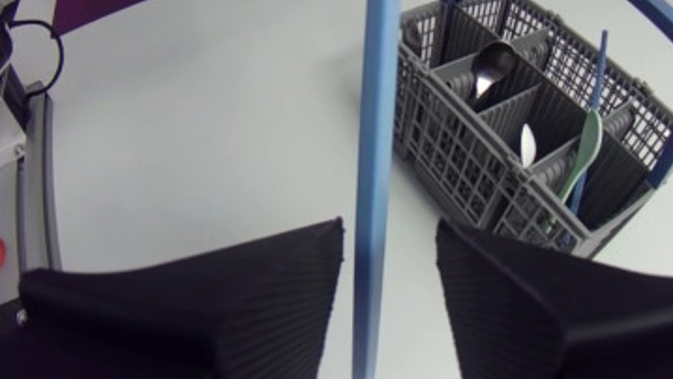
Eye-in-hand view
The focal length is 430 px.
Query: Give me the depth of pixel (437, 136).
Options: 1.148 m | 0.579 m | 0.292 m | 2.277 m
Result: 0.292 m
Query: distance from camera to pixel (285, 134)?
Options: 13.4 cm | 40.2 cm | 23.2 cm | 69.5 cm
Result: 40.2 cm
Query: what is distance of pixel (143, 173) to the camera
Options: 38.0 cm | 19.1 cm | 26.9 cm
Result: 38.0 cm
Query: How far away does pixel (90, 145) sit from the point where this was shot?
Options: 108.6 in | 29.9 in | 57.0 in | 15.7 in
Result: 15.7 in
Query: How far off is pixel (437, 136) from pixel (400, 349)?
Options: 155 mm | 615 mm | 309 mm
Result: 155 mm
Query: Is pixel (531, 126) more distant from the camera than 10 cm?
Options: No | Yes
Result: Yes
